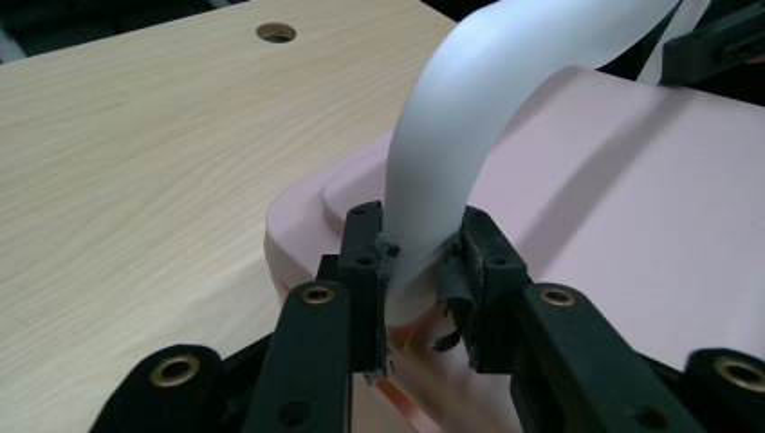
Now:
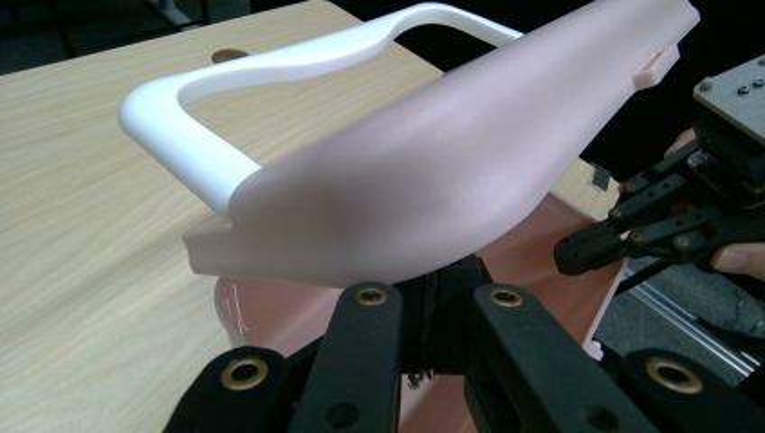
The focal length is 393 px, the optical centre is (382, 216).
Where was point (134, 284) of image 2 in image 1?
[181, 254]
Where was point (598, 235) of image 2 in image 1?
moved
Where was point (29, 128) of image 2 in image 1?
[83, 101]
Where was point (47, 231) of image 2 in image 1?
[99, 200]
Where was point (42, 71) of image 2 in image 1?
[95, 45]
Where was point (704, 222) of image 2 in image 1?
out of view
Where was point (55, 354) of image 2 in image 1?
[106, 320]
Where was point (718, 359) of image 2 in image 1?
out of view
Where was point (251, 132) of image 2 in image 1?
[296, 105]
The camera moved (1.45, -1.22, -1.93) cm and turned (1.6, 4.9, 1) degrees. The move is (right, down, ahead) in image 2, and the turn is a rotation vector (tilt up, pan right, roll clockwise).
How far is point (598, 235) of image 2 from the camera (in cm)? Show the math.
In image 1: it moved, so can't triangulate
Depth by eye ≈ 24.8 cm
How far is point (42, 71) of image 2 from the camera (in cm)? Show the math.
In image 1: (95, 45)
Lens distortion: small
With the camera's turn undone = (95, 45) rotated by (-1.6, -4.9, -1) degrees = (41, 52)
Parallax in y = 52 − 71 = -19 px
Pixels from centre = 52 − 216 = -164 px
Depth = (focal length × move down − pixels from centre × move ahead) / parallax = (393 × (-1.22) − (-164) × (-1.93)) / (-19) = (-479.46 − 316.52) / (-19) = -795.98 / (-19) = 41.9 cm
